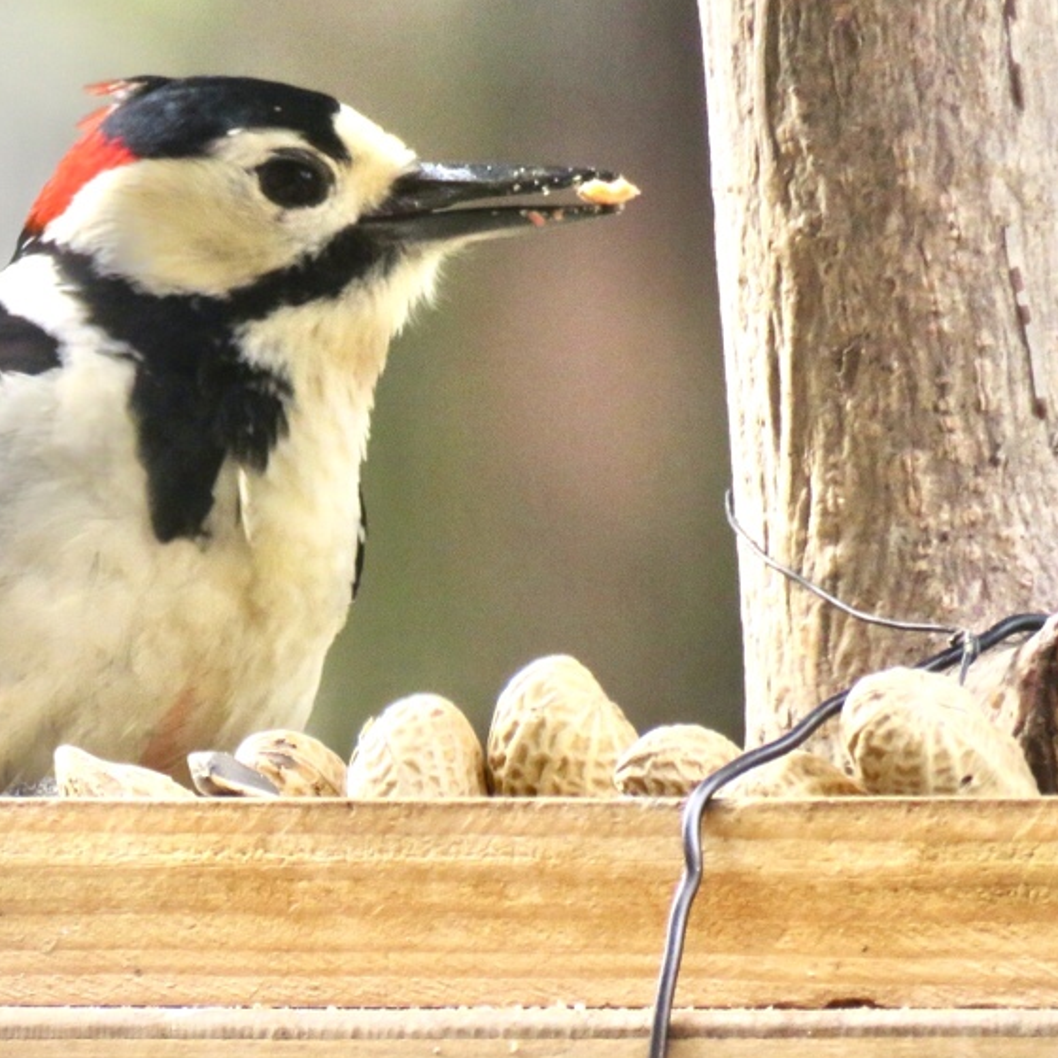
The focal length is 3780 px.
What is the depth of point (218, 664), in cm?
53.1
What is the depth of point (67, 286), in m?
0.560
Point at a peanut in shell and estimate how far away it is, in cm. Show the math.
Location: (930, 739)
Edge pixels: (843, 705), (1038, 784)
Size in the image = sqrt((1038 - 843)^2 + (784 - 705)^2) = 210 px
Physical size: about 2.3 cm
Distance from the camera = focal length * physical size / size in the image = 3780 * 2.3 / 210 = 41.4 cm
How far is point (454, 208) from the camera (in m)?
0.554
